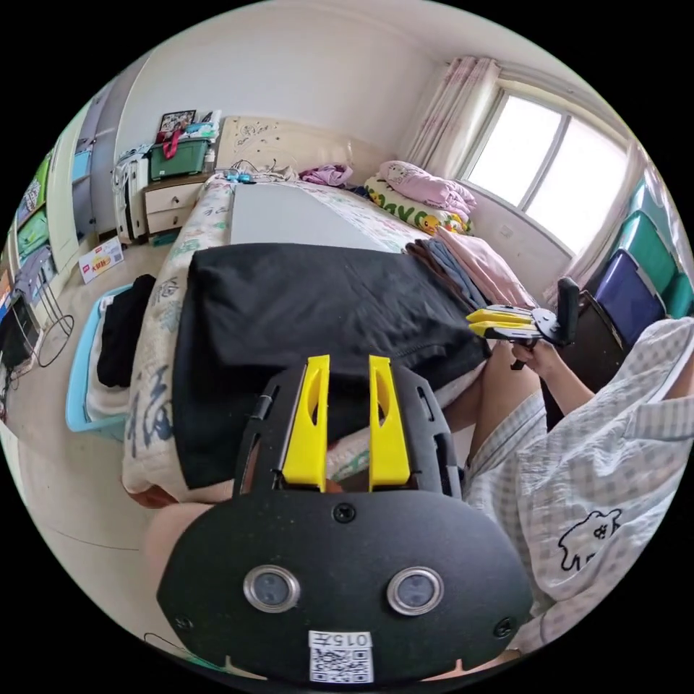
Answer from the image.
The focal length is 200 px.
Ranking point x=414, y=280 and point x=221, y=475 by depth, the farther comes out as point x=414, y=280.
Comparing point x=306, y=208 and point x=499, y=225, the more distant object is point x=499, y=225.
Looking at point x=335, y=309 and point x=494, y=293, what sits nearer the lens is point x=335, y=309.
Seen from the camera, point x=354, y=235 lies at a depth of 65.7 cm.
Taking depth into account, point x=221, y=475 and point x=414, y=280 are 54.5 cm apart.
